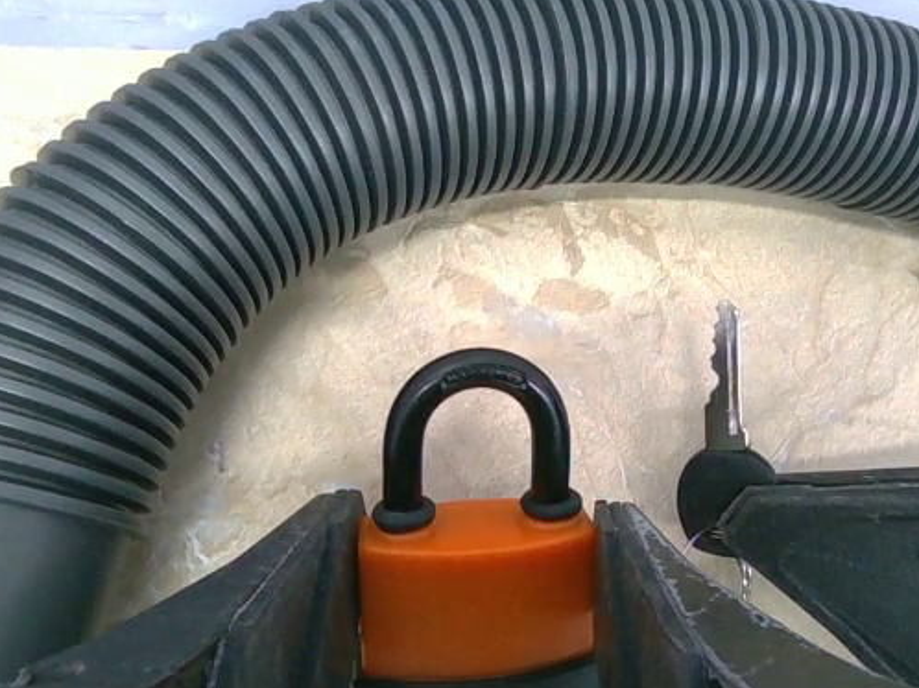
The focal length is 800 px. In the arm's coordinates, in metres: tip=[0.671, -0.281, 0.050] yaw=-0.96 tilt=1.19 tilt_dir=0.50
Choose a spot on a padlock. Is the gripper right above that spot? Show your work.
Padlock: pixel (473, 565)
Going straight down, the gripper lands at: (480, 515)
Error right in the image ≈ -0.005 m
Error up in the image ≈ -0.010 m
Image right, in the arm's axes = (cos(yaw), sin(yaw)) = (cos(-0.96), sin(-0.96)) = (0.574, -0.819)
Image up, in the arm's axes = (-sin(yaw), cos(yaw)) = (0.819, 0.574)
Move = error right × image right + error up × image up = -0.005 × (0.574, -0.819) + (-0.010) × (0.819, 0.574) = (-0.011, -0.002) m
Goal = tip + move = (0.671, -0.281) + (-0.011, -0.002) = (0.660, -0.283) m
Distance to move = √((-0.011)² + (-0.002)²) = 0.011 m
Lined up (within 0.02 m)? 0.011 < 0.02, so yes
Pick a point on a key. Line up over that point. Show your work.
Key: pixel (724, 471)
Going straight down, the gripper lands at: (480, 515)
Error right in the image ≈ 0.052 m
Error up in the image ≈ 0.013 m
Image right, in the arm's axes = (cos(yaw), sin(yaw)) = (cos(-0.96), sin(-0.96)) = (0.574, -0.819)
Image up, in the arm's axes = (-sin(yaw), cos(yaw)) = (0.819, 0.574)
Move = error right × image right + error up × image up = 0.052 × (0.574, -0.819) + 0.013 × (0.819, 0.574) = (0.040, -0.035) m
Goal = tip + move = (0.671, -0.281) + (0.040, -0.035) = (0.711, -0.316) m
Distance to move = √(0.040² + (-0.035)²) = 0.053 m
Lined up before moving (within 0.02 m)? 0.053 ≥ 0.02, so no
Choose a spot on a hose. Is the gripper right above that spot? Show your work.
Hose: pixel (414, 94)
Going straight down, the gripper lands at: (480, 515)
Error right in the image ≈ -0.019 m
Error up in the image ≈ 0.077 m
Image right, in the arm's axes = (cos(yaw), sin(yaw)) = (cos(-0.96), sin(-0.96)) = (0.574, -0.819)
Image up, in the arm's axes = (-sin(yaw), cos(yaw)) = (0.819, 0.574)
Move = error right × image right + error up × image up = -0.019 × (0.574, -0.819) + 0.077 × (0.819, 0.574) = (0.052, 0.060) m
Goal = tip + move = (0.671, -0.281) + (0.052, 0.060) = (0.723, -0.221) m
Distance to move = √(0.052² + 0.060²) = 0.079 m
Lined up (within 0.02 m)? 0.079 ≥ 0.02, so no
